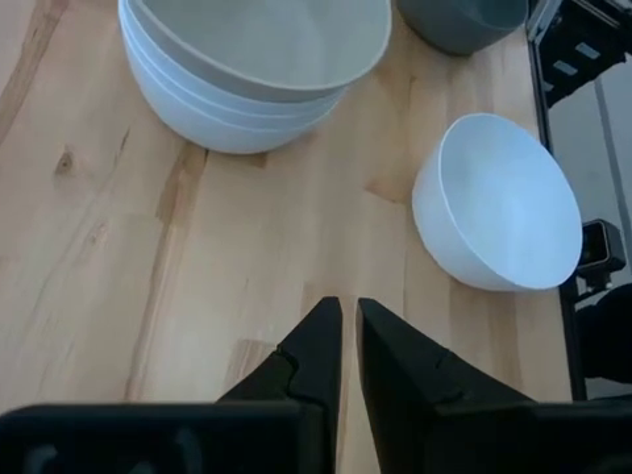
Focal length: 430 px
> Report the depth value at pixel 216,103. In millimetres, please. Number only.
236
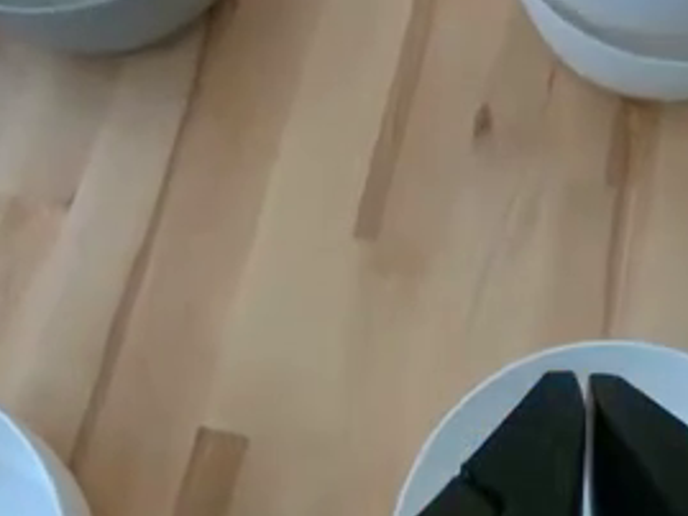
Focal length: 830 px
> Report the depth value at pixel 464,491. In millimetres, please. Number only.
70
